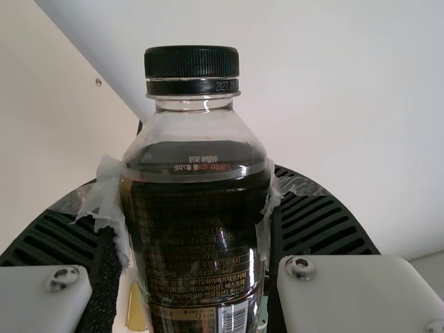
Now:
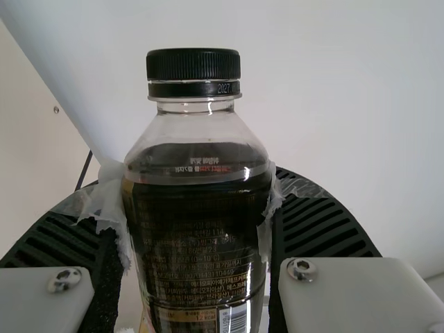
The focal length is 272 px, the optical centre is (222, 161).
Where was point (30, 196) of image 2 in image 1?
[89, 174]
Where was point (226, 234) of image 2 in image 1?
moved
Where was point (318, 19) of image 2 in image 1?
out of view
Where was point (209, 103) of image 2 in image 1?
moved
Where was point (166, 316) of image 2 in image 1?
on the gripper
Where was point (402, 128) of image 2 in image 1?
out of view
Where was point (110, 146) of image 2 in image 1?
hidden
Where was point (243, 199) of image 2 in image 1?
moved
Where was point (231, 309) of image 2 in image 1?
moved
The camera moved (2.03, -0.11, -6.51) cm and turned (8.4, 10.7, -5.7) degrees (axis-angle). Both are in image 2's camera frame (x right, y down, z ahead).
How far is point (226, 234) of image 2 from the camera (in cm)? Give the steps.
Match in image 1: it moved, so can't triangulate
Depth by eye ≈ 9.3 cm
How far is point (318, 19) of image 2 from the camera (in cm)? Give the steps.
Match in image 1: out of view, so can't triangulate
Depth by eye ≈ 47.1 cm
